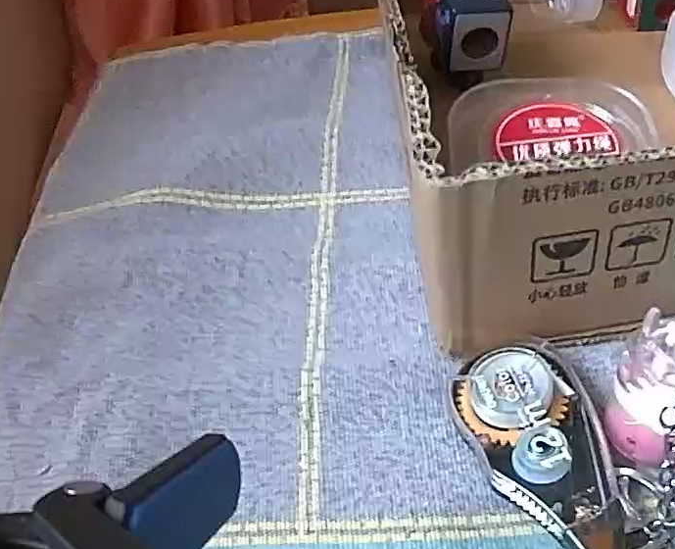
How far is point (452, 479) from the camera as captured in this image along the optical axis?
209 millimetres

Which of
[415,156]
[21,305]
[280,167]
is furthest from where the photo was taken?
[280,167]

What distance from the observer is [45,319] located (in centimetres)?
27.2

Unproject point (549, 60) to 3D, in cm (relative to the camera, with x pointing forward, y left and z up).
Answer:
(34.4, -10.3, 10.8)

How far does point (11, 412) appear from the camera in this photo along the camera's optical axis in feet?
0.79

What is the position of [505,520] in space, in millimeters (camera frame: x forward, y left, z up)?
(198, -46, -71)

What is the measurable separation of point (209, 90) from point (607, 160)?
0.811 feet

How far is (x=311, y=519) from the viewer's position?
0.680 feet

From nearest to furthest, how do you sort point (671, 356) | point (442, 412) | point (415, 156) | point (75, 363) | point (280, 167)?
point (671, 356) → point (415, 156) → point (442, 412) → point (75, 363) → point (280, 167)

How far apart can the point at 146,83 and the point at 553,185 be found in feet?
0.92

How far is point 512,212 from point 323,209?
12.1cm

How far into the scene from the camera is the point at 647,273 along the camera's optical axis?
8.42 inches

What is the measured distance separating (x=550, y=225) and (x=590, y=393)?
6.1 cm

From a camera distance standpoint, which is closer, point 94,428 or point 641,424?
point 641,424

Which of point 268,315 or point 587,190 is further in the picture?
point 268,315

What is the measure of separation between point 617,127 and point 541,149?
0.099ft

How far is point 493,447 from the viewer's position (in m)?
0.20

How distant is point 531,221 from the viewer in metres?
0.20

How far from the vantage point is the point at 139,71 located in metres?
0.41

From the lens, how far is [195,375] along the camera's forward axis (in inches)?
9.75

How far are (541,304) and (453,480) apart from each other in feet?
0.20

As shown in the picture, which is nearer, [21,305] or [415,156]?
[415,156]

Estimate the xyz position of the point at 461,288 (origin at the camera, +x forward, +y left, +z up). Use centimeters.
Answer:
(21.2, -3.6, -0.4)
